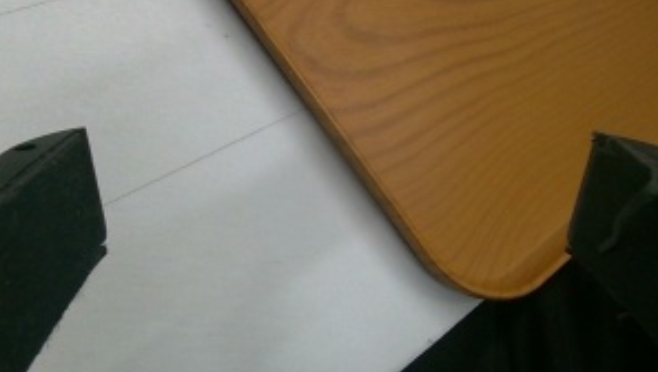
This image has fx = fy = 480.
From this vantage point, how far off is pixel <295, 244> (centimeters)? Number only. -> 17.9
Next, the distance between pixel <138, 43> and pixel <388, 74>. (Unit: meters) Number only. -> 0.110
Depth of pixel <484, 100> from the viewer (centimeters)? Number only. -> 23.5
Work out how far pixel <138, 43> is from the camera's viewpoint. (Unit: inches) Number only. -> 7.7
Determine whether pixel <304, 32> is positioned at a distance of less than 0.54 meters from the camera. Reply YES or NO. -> YES
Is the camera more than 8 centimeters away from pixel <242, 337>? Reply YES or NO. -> YES
